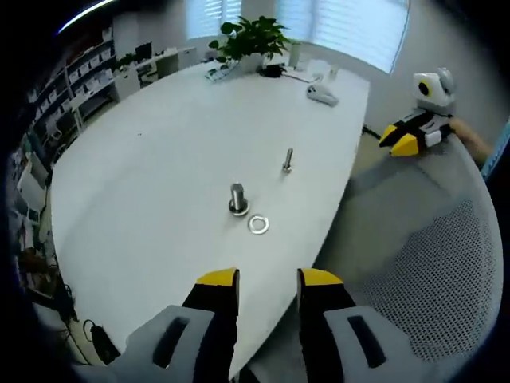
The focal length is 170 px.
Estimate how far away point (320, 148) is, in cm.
42.0
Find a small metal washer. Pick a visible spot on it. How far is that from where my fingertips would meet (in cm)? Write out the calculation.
Where the fingertips would meet: pixel (262, 259), depth ≈ 12.4 cm
Small metal washer: pixel (257, 217), depth ≈ 29.5 cm
Forward = object depth − fingertip depth = 29.5 − 12.4 = 17.1 cm
Right of the fingertips ≈ -1.2 cm
Down from the fingertips ≈ -1.0 cm
Straight-line distance = √(forward² + right² + down²) = √(17.1² + (-1.2)² + (-1.0)²) = 17.2 cm
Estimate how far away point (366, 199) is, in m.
0.315
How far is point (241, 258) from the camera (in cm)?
25.3
